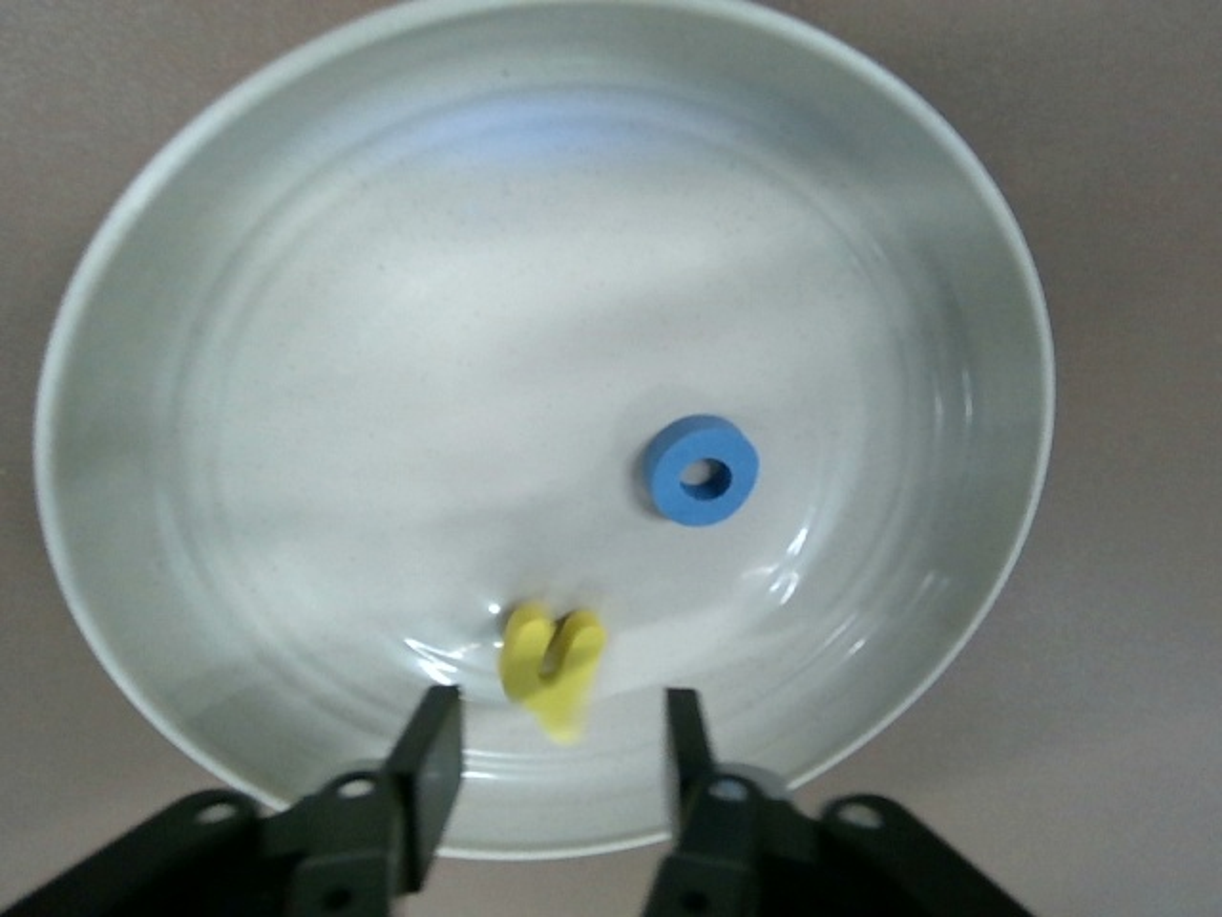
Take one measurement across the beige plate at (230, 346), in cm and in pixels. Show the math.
Physical size ≈ 18.7 cm
Edges: (35, 429), (1051, 429)
Size in pixels = 1051 − 35 = 1016 px
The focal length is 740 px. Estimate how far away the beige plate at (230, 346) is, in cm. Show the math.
Depth = focal length × physical size / size in pixels = 740 × 18.7 / 1016 = 13.6 cm
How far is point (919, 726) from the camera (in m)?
0.237
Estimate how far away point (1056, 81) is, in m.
0.146
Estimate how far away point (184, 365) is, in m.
0.134
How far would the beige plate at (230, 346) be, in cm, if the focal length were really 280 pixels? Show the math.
Depth = focal length × physical size / size in pixels = 280 × 18.7 / 1016 = 5.2 cm
